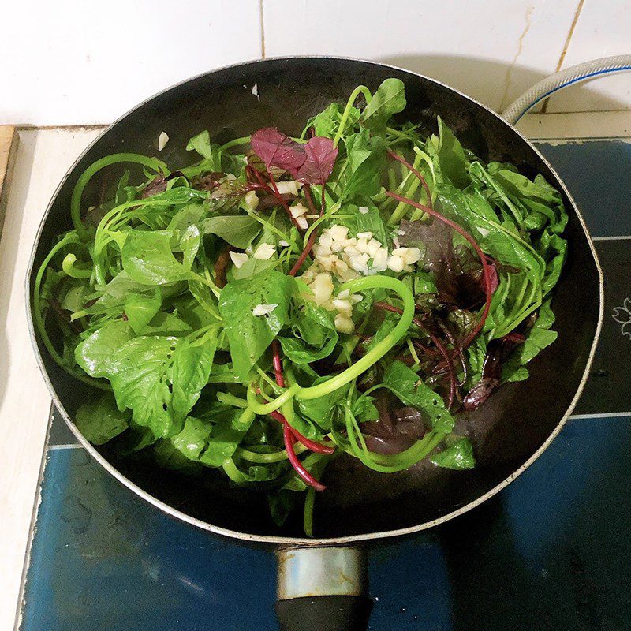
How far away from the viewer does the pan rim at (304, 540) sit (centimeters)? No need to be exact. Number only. 39
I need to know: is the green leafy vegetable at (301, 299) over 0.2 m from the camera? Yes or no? yes
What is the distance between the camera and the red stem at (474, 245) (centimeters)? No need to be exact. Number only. 45
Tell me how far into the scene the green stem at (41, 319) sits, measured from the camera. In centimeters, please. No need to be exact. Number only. 44
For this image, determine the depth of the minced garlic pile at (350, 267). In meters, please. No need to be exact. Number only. 0.46
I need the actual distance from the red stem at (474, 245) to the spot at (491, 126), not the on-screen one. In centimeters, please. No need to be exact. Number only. 8
